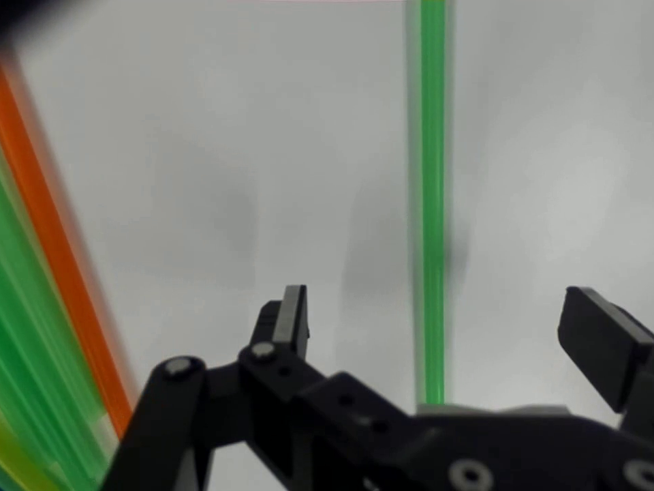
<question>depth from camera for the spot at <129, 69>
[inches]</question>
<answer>6.0 inches</answer>
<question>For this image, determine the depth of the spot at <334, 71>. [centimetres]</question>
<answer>15.7 centimetres</answer>
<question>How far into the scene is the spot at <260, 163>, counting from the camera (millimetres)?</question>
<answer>164 millimetres</answer>
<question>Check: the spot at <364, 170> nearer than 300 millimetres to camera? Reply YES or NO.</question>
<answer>YES</answer>
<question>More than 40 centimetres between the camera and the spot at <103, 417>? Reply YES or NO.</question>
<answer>NO</answer>
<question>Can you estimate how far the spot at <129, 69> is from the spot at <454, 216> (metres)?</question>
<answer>0.123 metres</answer>
